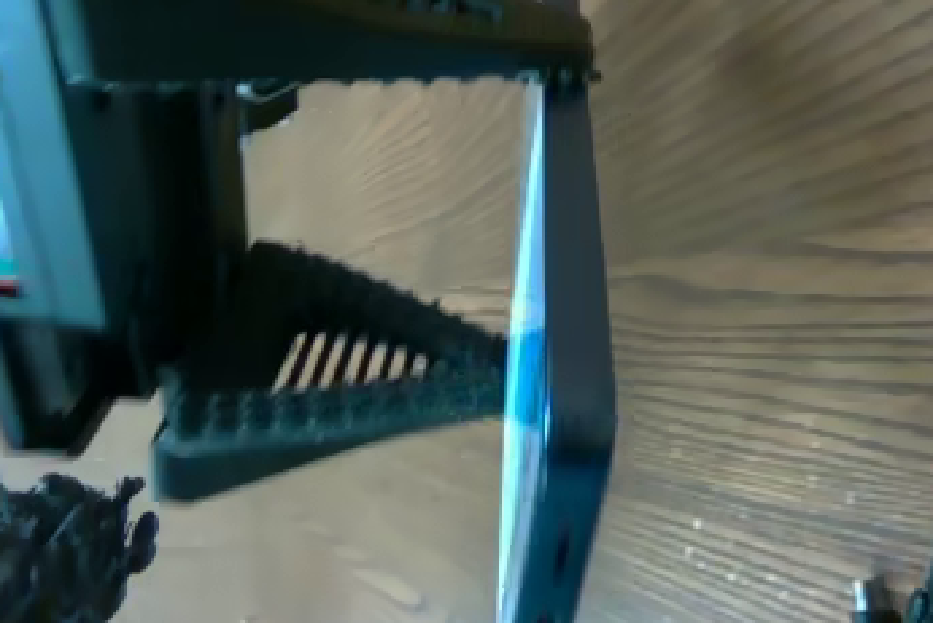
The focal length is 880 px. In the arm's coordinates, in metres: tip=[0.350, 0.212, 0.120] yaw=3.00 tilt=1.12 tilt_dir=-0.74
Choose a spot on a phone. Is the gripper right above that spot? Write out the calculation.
Phone: pixel (562, 403)
Going straight down, the gripper lands at: (537, 527)
Offset right in the image ≈ 0.009 m
Offset up in the image ≈ 0.014 m
Image right, in the arm's axes = (cos(yaw), sin(yaw)) = (cos(3.00), sin(3.00)) = (-0.990, 0.141)
Image up, in the arm's axes = (-sin(yaw), cos(yaw)) = (-0.141, -0.990)
Move = offset right × image right + offset up × image up = 0.009 × (-0.990, 0.141) + 0.014 × (-0.141, -0.990) = (-0.011, -0.013) m
Target = tip + move = (0.350, 0.212) + (-0.011, -0.013) = (0.339, 0.199) m
Distance to move = √((-0.011)² + (-0.013)²) = 0.017 m
Lined up (within 0.02 m)? 0.017 < 0.02, so yes
